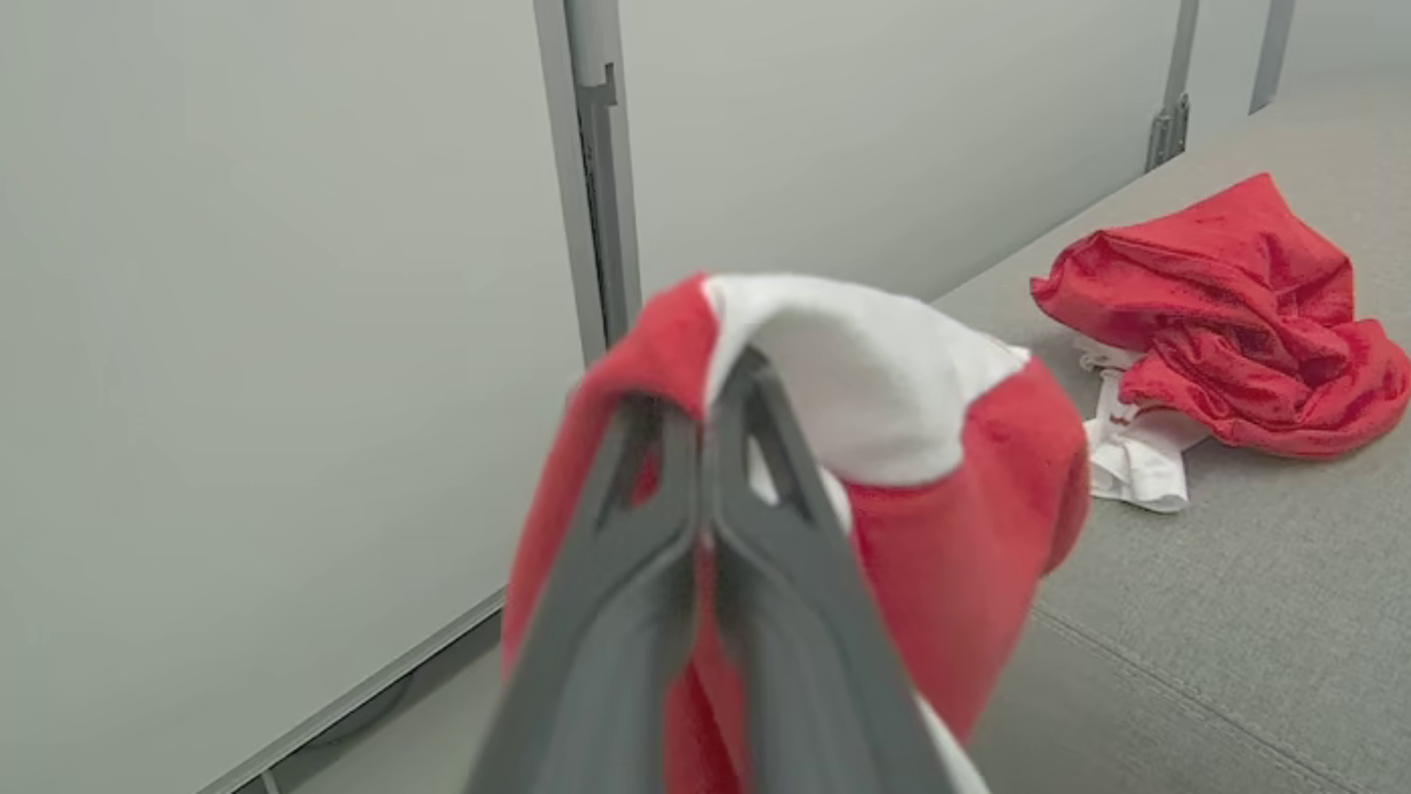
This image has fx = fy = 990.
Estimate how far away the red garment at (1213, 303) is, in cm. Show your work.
True size ≈ 15.5 cm
Edges: (1142, 224), (1345, 452)
Size in pixels = sqrt((1345 - 1142)^2 + (452 - 224)^2) = 305 px
Depth = focal length * true size / size in pixels = 990 * 15.5 / 305 = 50.3 cm
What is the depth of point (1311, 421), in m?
0.50
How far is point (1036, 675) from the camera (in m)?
0.47
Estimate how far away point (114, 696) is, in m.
0.64
